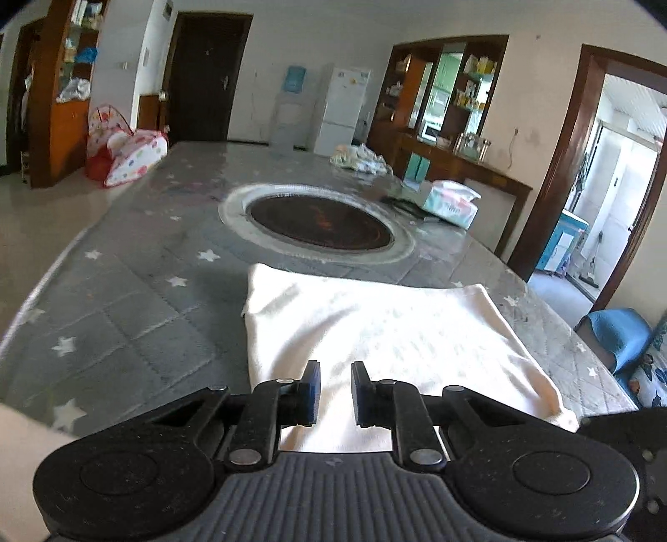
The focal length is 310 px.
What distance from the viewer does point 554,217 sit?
186.1cm

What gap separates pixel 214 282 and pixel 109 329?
0.112m

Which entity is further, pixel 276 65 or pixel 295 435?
pixel 276 65

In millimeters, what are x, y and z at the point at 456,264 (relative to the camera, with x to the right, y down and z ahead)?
(188, -45, 459)

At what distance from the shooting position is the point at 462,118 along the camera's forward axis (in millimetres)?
2642

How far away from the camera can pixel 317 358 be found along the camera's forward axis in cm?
22.1

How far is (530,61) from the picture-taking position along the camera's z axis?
157.4 cm

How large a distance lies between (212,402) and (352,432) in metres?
0.122

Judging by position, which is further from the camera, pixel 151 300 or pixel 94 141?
pixel 94 141

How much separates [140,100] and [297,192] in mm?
3573

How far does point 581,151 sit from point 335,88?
9.713ft

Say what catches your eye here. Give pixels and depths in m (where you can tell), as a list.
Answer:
- dark round inset [319, 223]: 0.471 m
- blue chair [617, 338]
- white fridge [342, 113]: 3.544 m
- white garment [375, 334]: 0.264 m
- tissue pack [452, 202]: 0.605 m
- spotted play tent [125, 154]: 2.066 m

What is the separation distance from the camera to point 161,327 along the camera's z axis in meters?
0.217

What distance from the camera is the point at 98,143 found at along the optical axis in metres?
2.273

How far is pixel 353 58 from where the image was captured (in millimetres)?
3409

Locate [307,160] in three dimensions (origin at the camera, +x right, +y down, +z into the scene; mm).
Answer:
(-83, -387, 848)

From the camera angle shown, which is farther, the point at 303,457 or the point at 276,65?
the point at 276,65

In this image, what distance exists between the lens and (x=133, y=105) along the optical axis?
7.864ft
